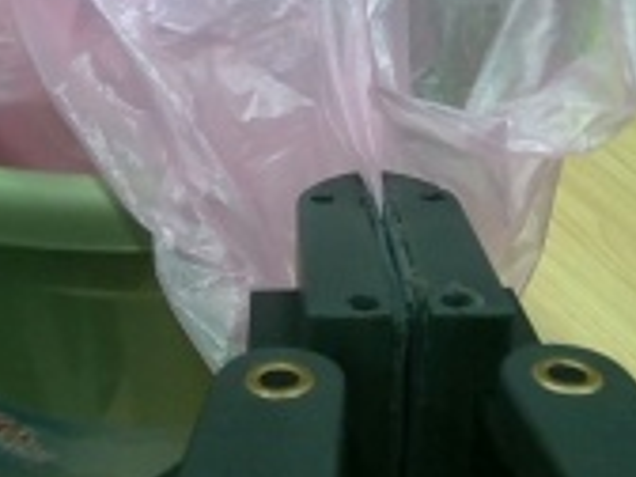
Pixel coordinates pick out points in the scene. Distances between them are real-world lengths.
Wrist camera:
The segment joining the spot at (191,376) and the spot at (66,335) has a length of 1.2in.
The camera depth at the spot at (191,376) is 7.3in.
From where the picture was taken, the spot at (433,213) is about 3.9in away.
In this image, the depth of the spot at (217,17) is roughly 5.6in.
The spot at (338,225) is at a depth of 3.8in.
